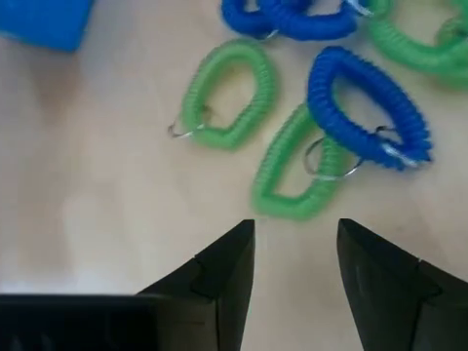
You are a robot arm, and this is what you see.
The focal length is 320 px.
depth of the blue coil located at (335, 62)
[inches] 5.0 in.
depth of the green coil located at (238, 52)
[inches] 6.1 in.
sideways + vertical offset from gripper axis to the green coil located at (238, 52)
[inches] Left by 1.0 in / up by 2.4 in.
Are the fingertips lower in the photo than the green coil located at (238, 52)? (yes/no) Yes.
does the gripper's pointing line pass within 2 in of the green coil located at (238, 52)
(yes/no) No.
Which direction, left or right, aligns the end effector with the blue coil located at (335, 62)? Right.
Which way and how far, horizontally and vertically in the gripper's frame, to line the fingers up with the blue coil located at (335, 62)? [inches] Right by 0.7 in / up by 2.2 in.
